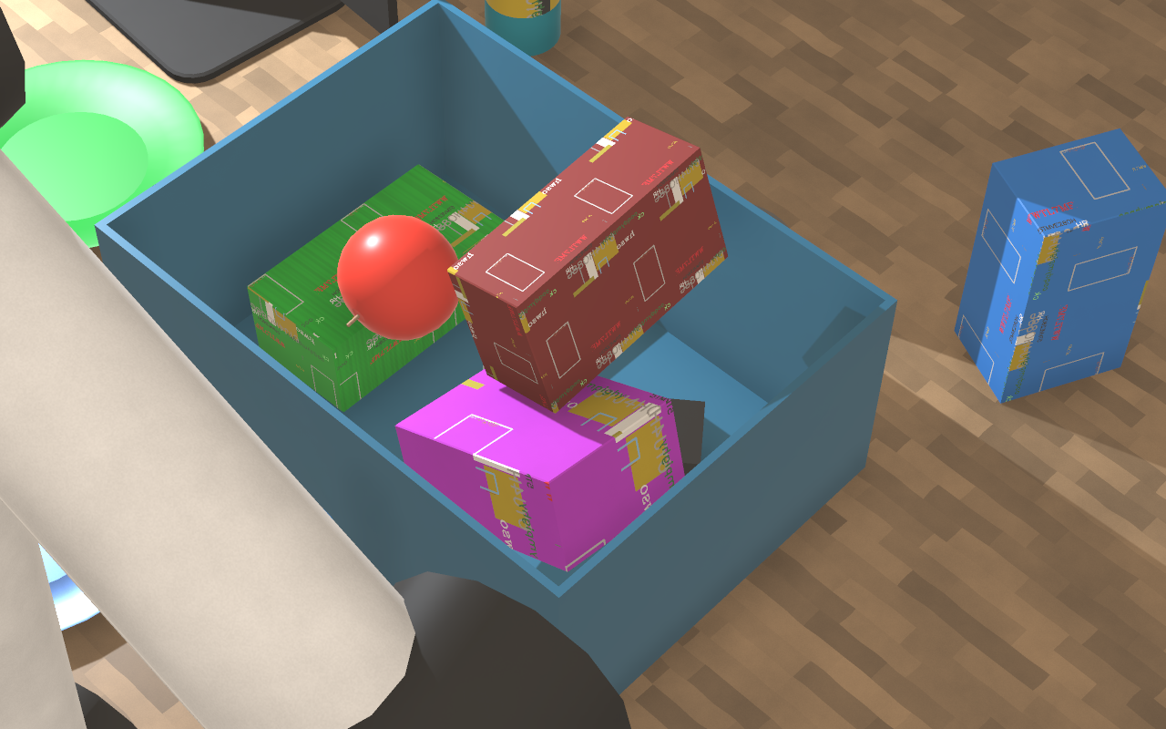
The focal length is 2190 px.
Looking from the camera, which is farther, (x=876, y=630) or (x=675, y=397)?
(x=675, y=397)

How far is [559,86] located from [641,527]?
0.360 metres

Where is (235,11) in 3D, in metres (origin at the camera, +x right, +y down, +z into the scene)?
(-0.275, -0.279, 1.734)

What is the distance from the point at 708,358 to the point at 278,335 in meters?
0.296

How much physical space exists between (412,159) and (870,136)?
35.3 cm

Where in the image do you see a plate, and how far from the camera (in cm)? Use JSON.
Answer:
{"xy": [98, 137], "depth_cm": 165.1}

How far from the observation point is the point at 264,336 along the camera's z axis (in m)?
1.503

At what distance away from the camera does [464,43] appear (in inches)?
59.51

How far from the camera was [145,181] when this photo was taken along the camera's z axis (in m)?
1.620

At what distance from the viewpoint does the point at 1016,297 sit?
1.439 metres

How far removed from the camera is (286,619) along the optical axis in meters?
0.659

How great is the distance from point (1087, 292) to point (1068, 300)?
1.4 centimetres

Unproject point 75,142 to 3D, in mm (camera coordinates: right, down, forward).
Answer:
(-381, -167, 1647)

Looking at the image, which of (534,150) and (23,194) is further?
(534,150)

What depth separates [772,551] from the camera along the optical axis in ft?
4.675

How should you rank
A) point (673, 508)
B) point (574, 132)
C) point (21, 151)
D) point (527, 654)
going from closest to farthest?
point (527, 654), point (673, 508), point (574, 132), point (21, 151)

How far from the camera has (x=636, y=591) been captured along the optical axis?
128.1 cm

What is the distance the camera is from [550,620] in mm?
1223
